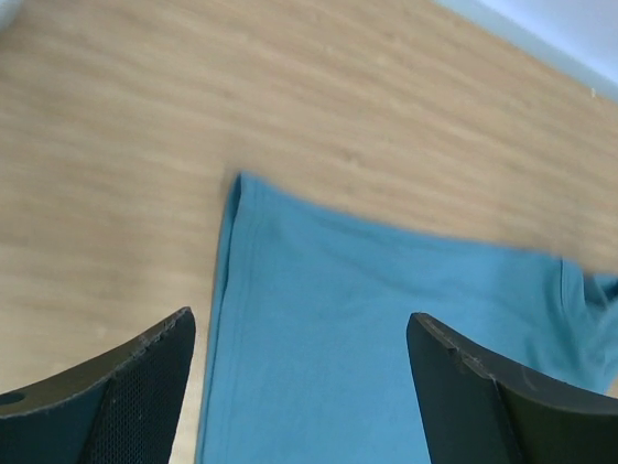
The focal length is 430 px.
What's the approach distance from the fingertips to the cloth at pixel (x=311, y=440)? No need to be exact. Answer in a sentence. Depth-wise, along the approach, the cloth at pixel (x=311, y=440) lies in front of the fingers by 2 centimeters.
